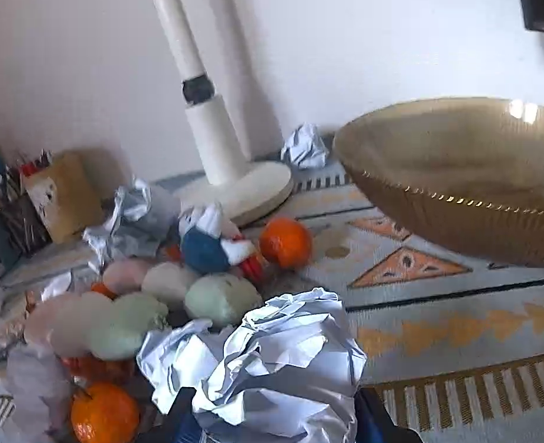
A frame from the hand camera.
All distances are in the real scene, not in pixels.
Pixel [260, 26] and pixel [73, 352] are 398 millimeters apart.
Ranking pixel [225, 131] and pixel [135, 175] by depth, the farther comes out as pixel [135, 175].
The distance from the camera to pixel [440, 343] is 173 millimeters.
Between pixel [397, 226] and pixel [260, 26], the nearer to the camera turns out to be pixel [397, 226].
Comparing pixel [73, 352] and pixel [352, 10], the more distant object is pixel [352, 10].
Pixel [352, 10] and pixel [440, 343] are 382 millimeters apart.
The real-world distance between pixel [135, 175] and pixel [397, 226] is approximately 393 millimeters.
